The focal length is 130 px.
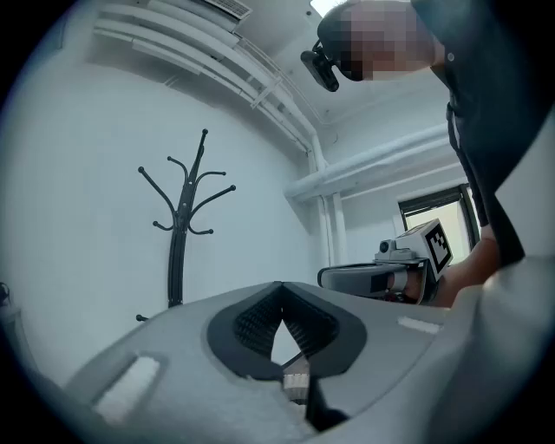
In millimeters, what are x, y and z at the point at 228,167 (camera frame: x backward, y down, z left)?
(-1063, -450, 441)

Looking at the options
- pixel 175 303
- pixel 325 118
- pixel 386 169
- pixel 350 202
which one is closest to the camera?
pixel 175 303

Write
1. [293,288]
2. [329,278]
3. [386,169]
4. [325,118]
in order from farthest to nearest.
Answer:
[325,118]
[386,169]
[329,278]
[293,288]

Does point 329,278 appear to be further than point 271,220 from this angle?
No

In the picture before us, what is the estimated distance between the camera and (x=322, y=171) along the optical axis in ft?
4.02

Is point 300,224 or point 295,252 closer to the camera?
point 295,252

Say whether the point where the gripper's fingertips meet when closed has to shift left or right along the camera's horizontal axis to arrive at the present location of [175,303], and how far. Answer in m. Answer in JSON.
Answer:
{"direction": "left", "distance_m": 0.362}

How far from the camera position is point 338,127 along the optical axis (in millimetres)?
1592

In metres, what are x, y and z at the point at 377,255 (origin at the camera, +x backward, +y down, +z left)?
(-0.190, 0.062, -0.168)

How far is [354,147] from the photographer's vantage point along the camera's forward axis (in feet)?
4.59

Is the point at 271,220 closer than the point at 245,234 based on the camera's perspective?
No

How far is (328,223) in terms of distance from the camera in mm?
1451

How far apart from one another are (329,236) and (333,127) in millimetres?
1591

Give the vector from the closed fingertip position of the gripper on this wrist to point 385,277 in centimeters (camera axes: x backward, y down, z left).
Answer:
(-0.8, 1.2, -11.3)

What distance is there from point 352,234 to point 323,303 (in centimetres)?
159.6

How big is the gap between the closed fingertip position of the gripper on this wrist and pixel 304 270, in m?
1.60

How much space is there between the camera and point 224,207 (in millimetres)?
970

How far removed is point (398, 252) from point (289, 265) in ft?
4.28

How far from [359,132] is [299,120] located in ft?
2.69

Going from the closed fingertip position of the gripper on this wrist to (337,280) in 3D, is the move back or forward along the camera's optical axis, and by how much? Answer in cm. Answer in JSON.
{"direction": "forward", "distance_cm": 3.0}

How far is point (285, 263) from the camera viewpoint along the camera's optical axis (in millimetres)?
1340

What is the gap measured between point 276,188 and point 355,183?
0.87m

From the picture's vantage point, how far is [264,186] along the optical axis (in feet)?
4.40

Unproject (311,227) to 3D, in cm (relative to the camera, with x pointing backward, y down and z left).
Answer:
(-180.4, 11.8, -45.7)

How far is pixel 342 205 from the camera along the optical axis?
156.0cm

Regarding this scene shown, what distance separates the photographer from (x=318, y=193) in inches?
58.34

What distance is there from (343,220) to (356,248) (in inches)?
14.42
